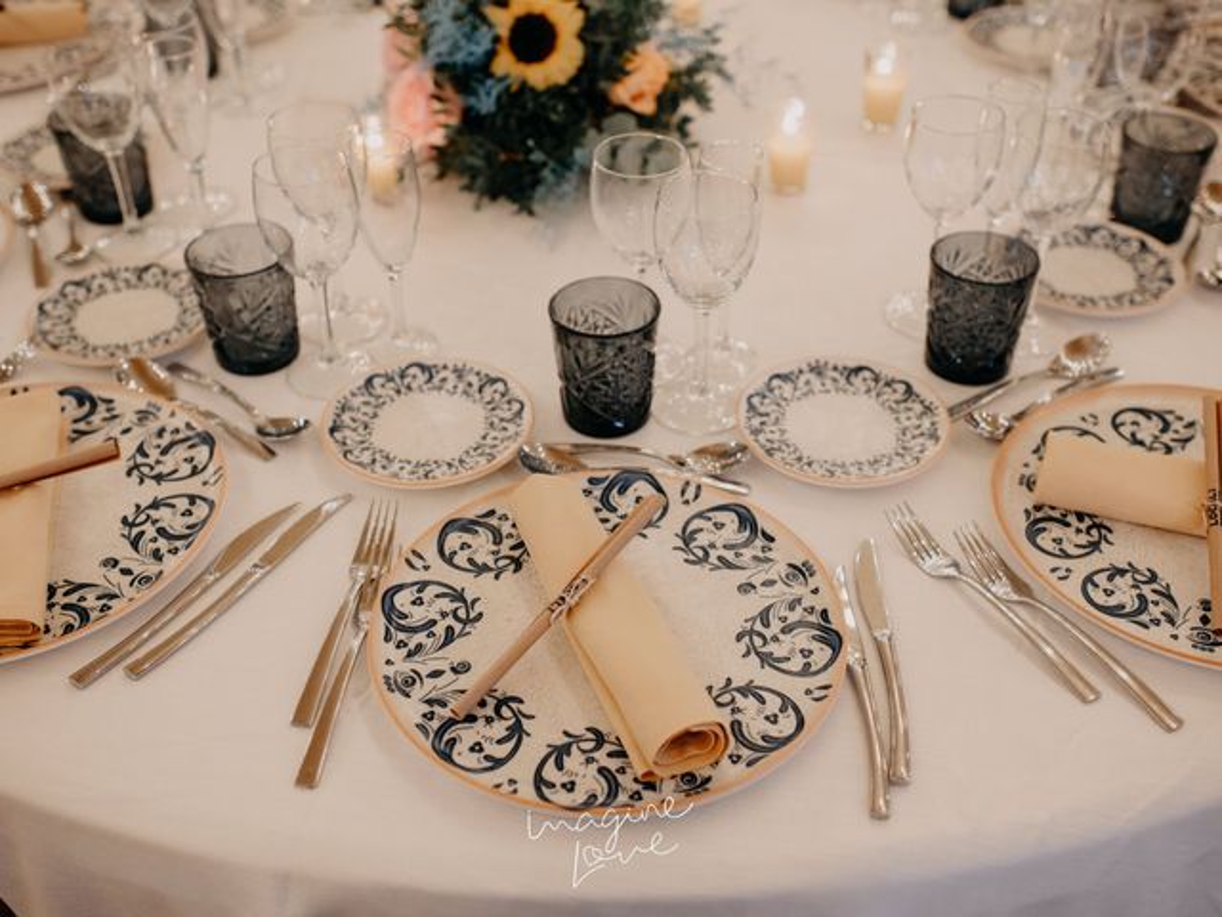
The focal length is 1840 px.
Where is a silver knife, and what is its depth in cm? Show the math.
Pixel: (865, 702)
Opposite edges: (841, 568), (884, 816)
Size in the image = √((884 − 841)² + (816 − 568)²) = 252 px
True size ≈ 16.0 cm
Depth = focal length × true size ÷ size in the image = 1840 × 16.0 ÷ 252 = 116.8 cm
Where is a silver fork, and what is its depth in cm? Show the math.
Pixel: (348, 663)
Opposite edges: (304, 788), (398, 511)
Size in the image = √((398 − 304)² + (788 − 511)²) = 293 px
True size ≈ 18.0 cm
Depth = focal length × true size ÷ size in the image = 1840 × 18.0 ÷ 293 = 113.0 cm
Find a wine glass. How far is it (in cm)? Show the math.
Pixel: (703, 279)
Opposite edges: (694, 434), (711, 170)
Size in the image = √((711 − 694)² + (434 − 170)²) = 265 px
True size ≈ 19.6 cm
Depth = focal length × true size ÷ size in the image = 1840 × 19.6 ÷ 265 = 136.1 cm
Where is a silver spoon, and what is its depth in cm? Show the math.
Pixel: (575, 465)
Opposite edges: (518, 455), (749, 488)
Size in the image = √((749 − 518)² + (488 − 455)²) = 233 px
True size ≈ 17.2 cm
Depth = focal length × true size ÷ size in the image = 1840 × 17.2 ÷ 233 = 135.8 cm
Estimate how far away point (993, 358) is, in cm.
143.8
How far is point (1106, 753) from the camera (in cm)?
113.1
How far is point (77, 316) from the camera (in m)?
1.530
